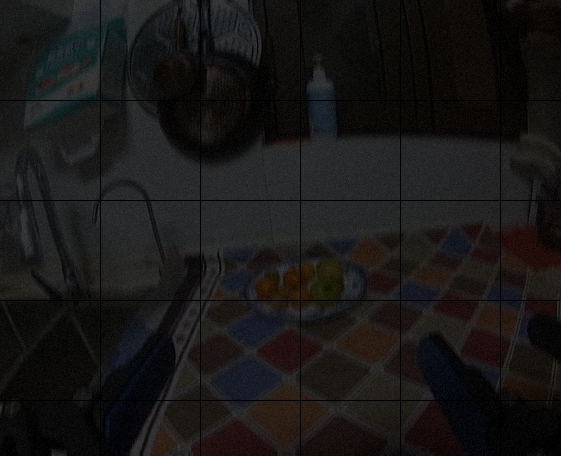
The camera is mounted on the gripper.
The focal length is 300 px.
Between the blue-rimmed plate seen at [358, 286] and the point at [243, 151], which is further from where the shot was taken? The point at [243, 151]
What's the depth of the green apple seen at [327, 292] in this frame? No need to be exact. Approximately 440 mm
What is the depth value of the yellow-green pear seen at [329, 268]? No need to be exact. Approximately 504 mm
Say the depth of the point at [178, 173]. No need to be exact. Approximately 601 mm
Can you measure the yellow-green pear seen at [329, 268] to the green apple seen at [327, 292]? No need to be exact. Approximately 72 mm
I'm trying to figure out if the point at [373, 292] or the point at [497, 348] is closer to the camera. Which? The point at [497, 348]
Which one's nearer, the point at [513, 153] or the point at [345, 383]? The point at [345, 383]
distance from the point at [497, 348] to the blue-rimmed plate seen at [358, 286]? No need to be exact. Approximately 258 mm
